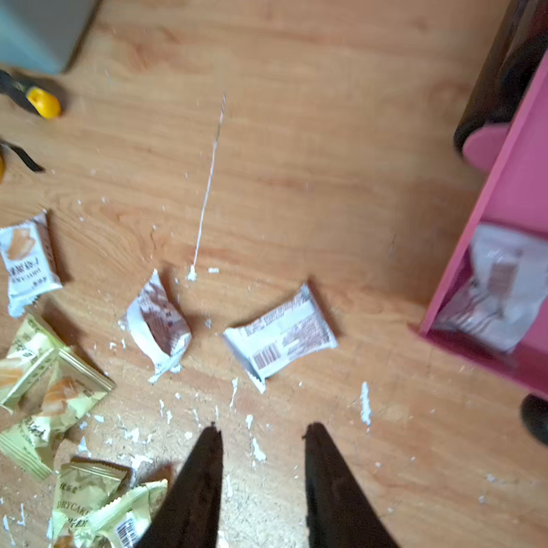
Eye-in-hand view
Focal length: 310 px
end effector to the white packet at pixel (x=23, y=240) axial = 0.21 m
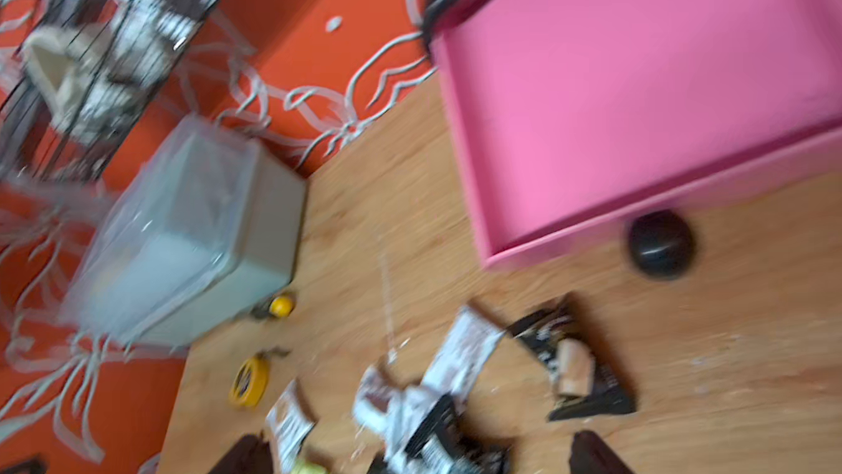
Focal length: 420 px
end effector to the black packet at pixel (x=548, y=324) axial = 0.17 m
